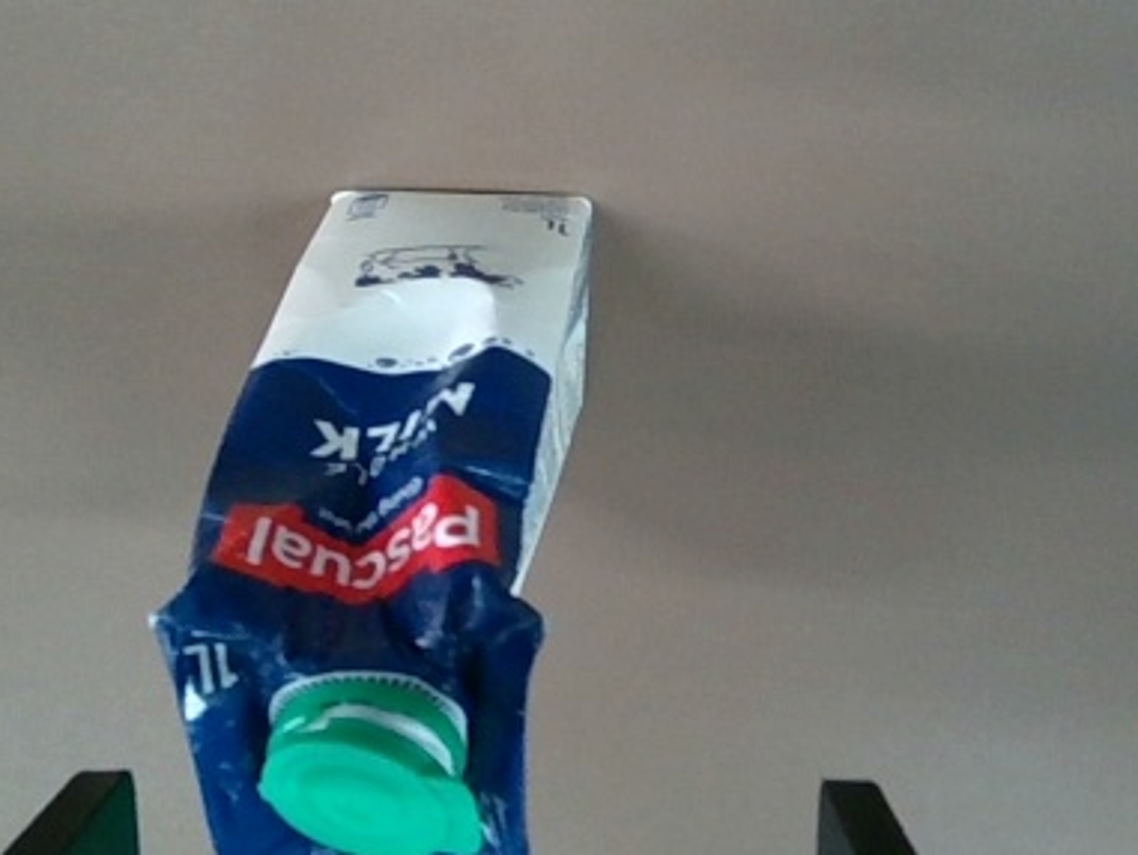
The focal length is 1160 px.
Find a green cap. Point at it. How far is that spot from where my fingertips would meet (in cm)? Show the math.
Where the fingertips would meet: pixel (489, 808), depth ≈ 16.4 cm
Green cap: pixel (362, 772), depth ≈ 16.9 cm
Ahead = object depth - fingertip depth = 16.9 - 16.4 = 0.5 cm
Right of the fingertips ≈ -1.9 cm
Down from the fingertips ≈ -0.3 cm
Straight-line distance = √(ahead² + right² + down²) = √(0.5² + (-1.9)² + (-0.3)²) = 2.0 cm
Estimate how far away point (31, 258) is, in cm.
34.5
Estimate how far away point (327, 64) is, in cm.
31.3
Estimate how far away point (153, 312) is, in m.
0.35
